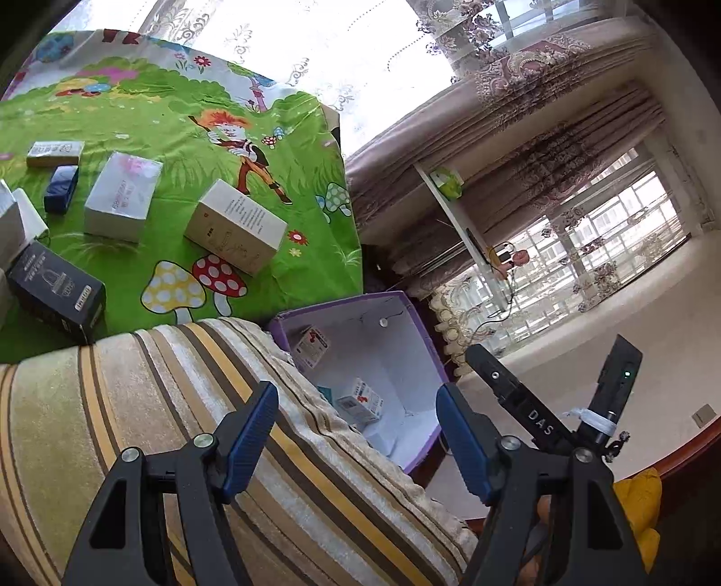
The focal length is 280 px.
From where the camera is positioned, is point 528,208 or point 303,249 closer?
point 303,249

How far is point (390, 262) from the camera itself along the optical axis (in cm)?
183.9

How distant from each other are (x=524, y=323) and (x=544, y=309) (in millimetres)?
169

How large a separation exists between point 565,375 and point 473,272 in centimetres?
88.1

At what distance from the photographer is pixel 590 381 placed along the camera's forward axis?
908mm

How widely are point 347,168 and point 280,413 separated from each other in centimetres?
106.0

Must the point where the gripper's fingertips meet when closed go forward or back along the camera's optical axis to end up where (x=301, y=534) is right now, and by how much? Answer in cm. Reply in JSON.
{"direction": "back", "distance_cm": 3.6}

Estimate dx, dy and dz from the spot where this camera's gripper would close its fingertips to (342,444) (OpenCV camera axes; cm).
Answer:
(-0.8, 5.0, 3.4)

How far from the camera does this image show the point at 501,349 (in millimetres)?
1629

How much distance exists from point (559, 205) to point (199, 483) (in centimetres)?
185.2

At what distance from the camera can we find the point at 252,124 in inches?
17.30

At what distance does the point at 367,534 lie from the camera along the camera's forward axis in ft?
0.367

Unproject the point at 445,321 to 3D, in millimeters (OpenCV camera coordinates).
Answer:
(602, 63, 1798)

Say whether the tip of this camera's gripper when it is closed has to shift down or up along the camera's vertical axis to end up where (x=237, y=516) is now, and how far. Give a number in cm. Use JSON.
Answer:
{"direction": "down", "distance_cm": 5.1}

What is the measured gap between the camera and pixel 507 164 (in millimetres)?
1254

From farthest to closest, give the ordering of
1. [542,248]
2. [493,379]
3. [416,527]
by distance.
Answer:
[542,248]
[493,379]
[416,527]

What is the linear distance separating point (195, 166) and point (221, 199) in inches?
5.17

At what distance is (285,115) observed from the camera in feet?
1.535

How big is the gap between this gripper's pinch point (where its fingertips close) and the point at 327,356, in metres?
0.330

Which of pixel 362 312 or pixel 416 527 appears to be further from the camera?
pixel 362 312

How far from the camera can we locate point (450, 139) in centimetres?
87.8

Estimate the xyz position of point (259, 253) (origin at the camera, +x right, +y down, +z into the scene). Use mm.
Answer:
(-97, -59, 265)

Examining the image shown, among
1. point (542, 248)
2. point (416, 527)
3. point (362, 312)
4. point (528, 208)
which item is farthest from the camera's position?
point (542, 248)

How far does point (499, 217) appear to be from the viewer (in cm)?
138.2

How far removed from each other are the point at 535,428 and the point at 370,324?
1.456 ft

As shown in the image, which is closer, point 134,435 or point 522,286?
point 134,435

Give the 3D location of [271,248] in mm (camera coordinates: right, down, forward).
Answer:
(-83, -63, 262)
